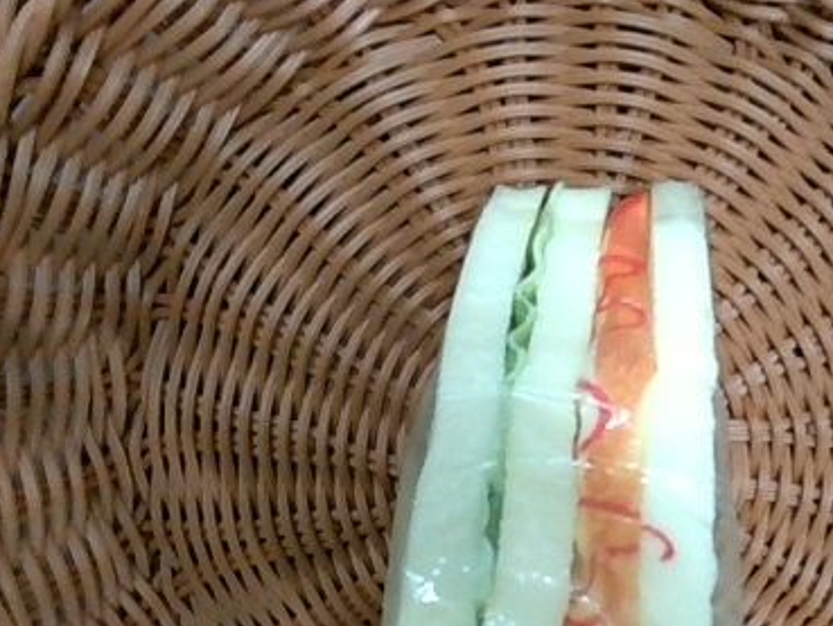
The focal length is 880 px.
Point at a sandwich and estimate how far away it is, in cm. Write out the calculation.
Position in the image: (549, 609)
Edges: (392, 570), (715, 588)
Size in pixels = sqrt((715 - 392)^2 + (588 - 570)^2) = 324 px
Physical size ≈ 5.1 cm
Distance from the camera = focal length * physical size / size in pixels = 880 * 5.1 / 324 = 13.9 cm
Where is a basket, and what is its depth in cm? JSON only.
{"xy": [134, 453], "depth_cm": 21.8}
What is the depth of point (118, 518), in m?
0.219
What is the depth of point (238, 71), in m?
0.196
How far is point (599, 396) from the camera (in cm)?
15.1
